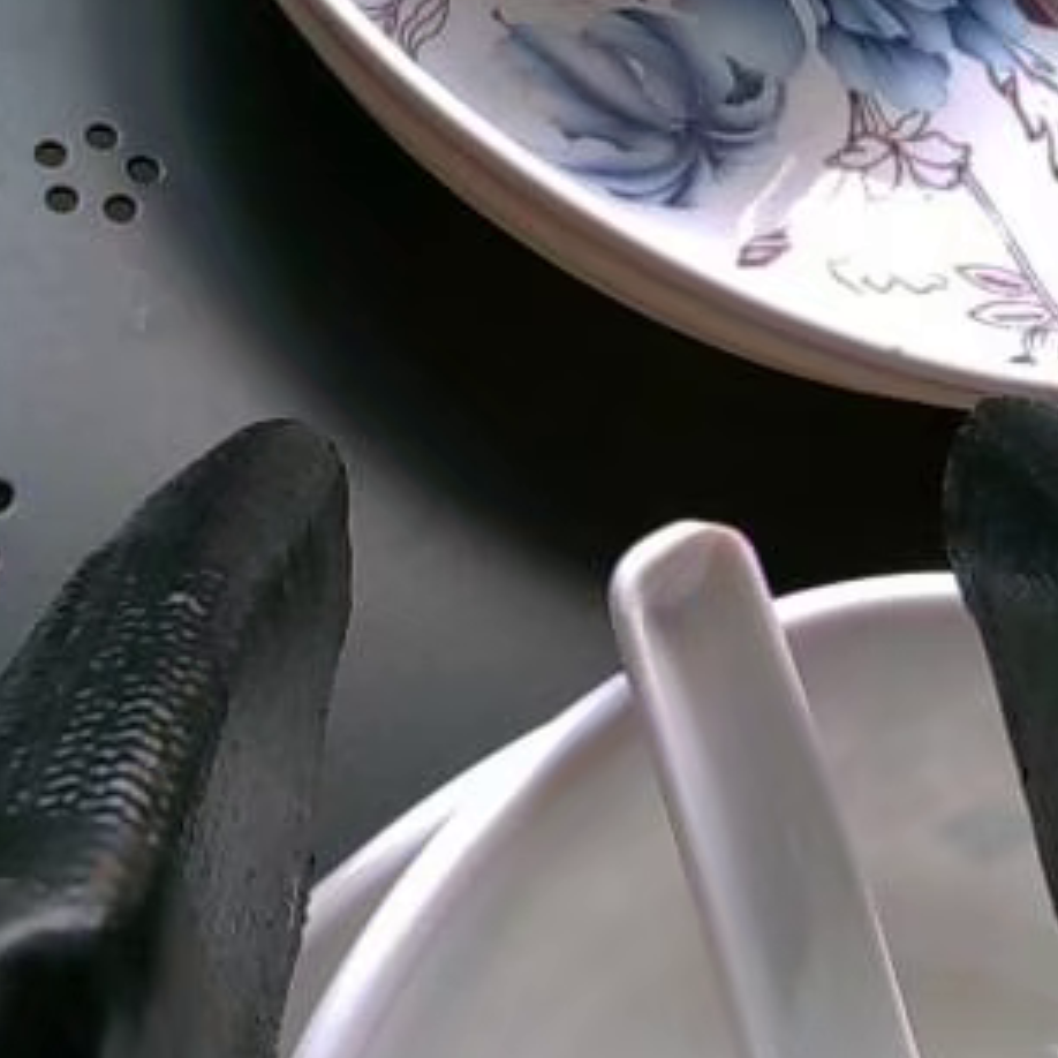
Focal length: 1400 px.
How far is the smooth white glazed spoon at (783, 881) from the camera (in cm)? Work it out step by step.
Real size ≈ 1.3 cm
Endpoints: (700, 908), (854, 858)
Size in pixels = sqrt((854 - 700)^2 + (908 - 858)^2) = 162 px
Distance from the camera = focal length * real size / size in pixels = 1400 * 1.3 / 162 = 11.2 cm
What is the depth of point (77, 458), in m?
0.160
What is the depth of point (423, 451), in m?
0.175
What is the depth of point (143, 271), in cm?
17.6
